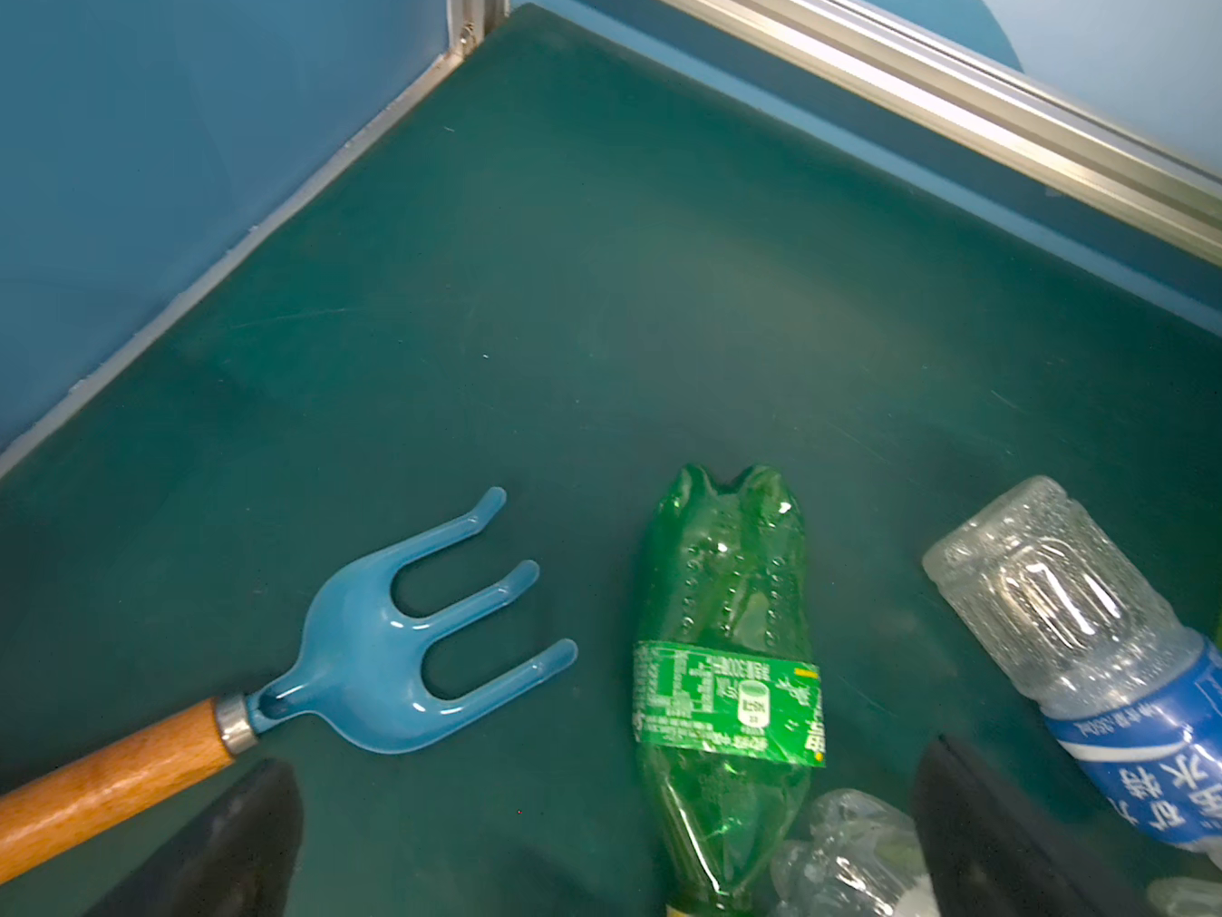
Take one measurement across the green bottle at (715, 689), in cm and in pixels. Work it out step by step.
Real size ≈ 6.7 cm
Edge pixels: (634, 696), (820, 682)
Size in the image = √((820 - 634)² + (696 - 682)²) = 187 px
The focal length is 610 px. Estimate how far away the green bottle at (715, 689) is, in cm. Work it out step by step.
Distance = focal length × real size / size in the image = 610 × 6.7 / 187 = 21.9 cm
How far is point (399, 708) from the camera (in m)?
0.22
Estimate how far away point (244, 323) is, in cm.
28.4
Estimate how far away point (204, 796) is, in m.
0.20
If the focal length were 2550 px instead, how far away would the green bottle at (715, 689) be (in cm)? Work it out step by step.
Distance = focal length × real size / size in the image = 2550 × 6.7 / 187 = 91.4 cm
